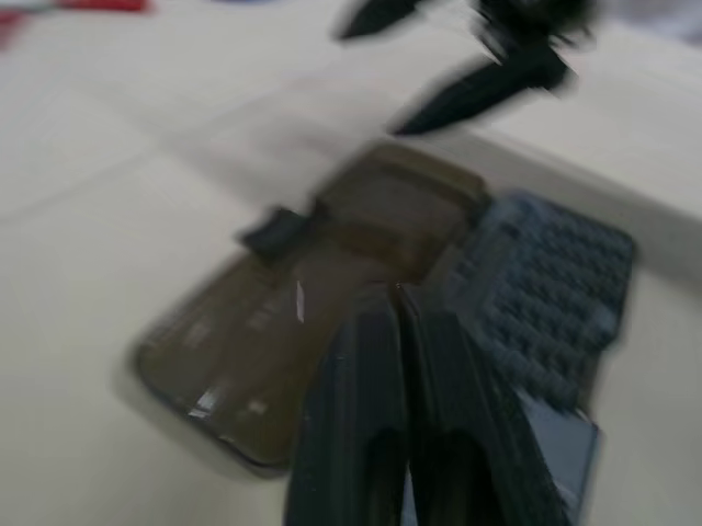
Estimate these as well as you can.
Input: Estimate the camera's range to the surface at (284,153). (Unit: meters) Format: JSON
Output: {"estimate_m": 0.290}
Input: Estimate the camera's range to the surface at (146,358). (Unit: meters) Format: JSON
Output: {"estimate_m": 0.176}
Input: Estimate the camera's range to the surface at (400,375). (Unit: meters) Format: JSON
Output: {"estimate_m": 0.064}
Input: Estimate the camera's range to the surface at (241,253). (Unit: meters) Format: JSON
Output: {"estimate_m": 0.226}
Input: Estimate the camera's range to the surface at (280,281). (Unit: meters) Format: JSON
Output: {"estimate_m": 0.206}
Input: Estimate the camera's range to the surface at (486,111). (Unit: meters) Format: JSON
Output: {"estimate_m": 0.195}
